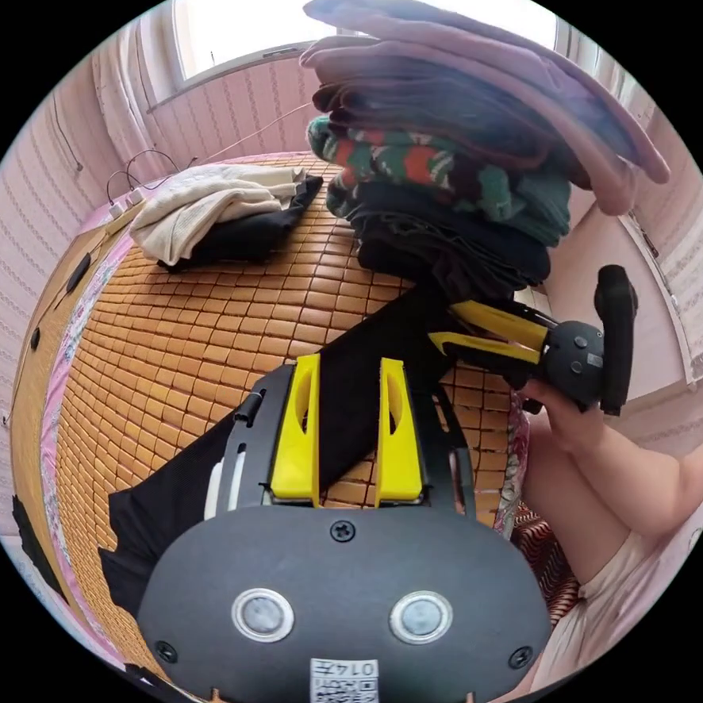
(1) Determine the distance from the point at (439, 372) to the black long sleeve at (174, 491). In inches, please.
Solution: 15 in
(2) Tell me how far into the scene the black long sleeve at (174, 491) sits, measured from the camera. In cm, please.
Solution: 19 cm
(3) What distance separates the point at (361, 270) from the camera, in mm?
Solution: 326 mm
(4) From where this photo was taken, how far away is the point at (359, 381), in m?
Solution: 0.25 m
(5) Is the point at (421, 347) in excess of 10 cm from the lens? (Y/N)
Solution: Y
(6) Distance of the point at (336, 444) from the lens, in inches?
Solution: 9 in
